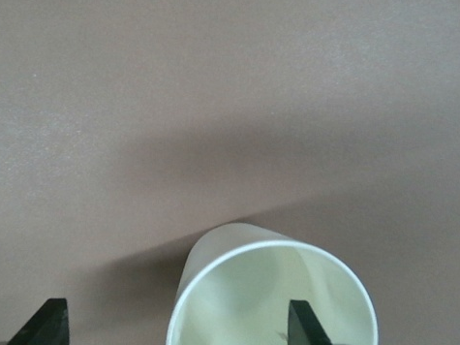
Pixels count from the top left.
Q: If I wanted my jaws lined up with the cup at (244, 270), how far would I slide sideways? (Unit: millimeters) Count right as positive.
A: 34
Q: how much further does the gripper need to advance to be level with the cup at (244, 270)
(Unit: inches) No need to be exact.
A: 2
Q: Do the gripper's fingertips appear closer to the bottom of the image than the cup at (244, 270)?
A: yes
